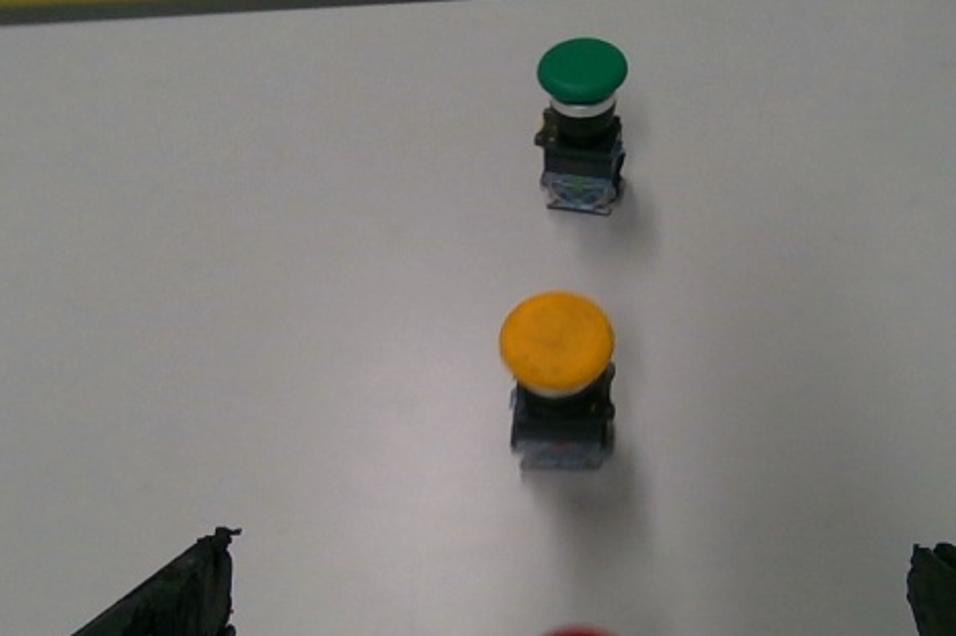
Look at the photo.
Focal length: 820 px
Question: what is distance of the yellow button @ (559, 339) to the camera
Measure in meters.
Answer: It's roughly 0.266 m from the lens.

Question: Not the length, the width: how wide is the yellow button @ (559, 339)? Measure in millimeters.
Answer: Around 36 mm, I'd say.

